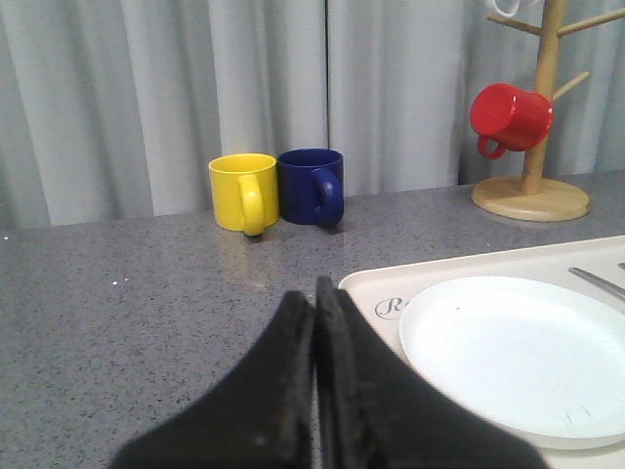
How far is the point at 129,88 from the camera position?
25.05 inches

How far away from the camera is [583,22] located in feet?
1.83

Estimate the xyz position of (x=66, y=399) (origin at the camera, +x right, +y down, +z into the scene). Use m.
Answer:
(-0.181, 0.137, 0.355)

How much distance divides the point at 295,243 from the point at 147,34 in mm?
316

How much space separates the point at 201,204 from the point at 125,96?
17.7 cm

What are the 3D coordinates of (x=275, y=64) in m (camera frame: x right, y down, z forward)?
(-0.051, -0.202, 0.657)

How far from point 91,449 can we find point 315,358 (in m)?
0.28

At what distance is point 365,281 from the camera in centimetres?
48.5

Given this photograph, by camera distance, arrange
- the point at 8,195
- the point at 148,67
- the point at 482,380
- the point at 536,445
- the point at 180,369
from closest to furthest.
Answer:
the point at 536,445 < the point at 482,380 < the point at 180,369 < the point at 148,67 < the point at 8,195

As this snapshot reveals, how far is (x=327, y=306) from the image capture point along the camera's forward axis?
107mm

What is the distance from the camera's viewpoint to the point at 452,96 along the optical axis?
0.69 meters

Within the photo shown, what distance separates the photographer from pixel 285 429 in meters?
0.06

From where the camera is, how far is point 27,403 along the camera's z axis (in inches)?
13.90

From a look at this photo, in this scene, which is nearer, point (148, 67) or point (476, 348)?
point (476, 348)

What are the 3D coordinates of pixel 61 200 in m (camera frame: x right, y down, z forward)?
(-0.340, -0.016, 0.650)

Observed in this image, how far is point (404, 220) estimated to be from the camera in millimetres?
633

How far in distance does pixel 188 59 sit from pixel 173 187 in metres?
0.17

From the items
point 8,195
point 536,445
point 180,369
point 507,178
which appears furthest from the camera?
point 507,178

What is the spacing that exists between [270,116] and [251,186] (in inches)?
6.04

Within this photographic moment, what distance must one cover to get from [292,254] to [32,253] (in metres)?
0.32

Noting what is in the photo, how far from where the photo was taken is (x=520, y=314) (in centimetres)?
42.4

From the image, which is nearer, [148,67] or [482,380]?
[482,380]

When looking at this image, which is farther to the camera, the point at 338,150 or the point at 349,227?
the point at 338,150
